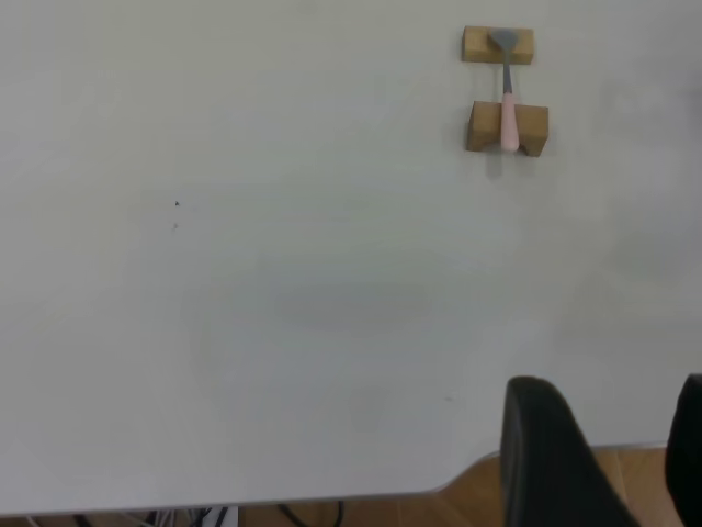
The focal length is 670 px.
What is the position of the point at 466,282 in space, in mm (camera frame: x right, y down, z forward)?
(83, 9, 513)

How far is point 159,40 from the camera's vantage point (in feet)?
2.035

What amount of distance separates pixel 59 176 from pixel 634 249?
18.26 inches

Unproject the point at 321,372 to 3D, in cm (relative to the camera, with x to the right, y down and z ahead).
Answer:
(-2.6, 7.3, 48.3)

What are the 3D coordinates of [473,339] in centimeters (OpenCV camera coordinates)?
(8.4, 5.0, 49.3)

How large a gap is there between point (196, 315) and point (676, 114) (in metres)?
0.432

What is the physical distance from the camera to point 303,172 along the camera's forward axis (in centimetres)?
55.7

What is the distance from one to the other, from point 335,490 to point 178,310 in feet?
0.577

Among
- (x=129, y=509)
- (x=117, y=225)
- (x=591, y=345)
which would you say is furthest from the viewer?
(x=117, y=225)

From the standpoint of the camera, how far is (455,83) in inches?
23.48

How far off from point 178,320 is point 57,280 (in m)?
0.100

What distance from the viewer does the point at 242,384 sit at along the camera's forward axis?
1.573 feet

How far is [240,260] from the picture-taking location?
1.712ft

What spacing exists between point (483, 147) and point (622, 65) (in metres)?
0.156

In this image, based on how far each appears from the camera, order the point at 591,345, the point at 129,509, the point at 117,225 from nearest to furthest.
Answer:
the point at 129,509
the point at 591,345
the point at 117,225

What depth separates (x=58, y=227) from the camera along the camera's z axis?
0.535 metres

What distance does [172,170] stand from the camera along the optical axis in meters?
0.558

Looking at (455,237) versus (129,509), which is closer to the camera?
(129,509)

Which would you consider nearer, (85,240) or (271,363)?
(271,363)

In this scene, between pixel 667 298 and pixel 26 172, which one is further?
pixel 26 172

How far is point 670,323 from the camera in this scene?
498 mm

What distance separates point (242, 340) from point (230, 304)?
3.1 centimetres

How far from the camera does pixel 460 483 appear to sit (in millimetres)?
542
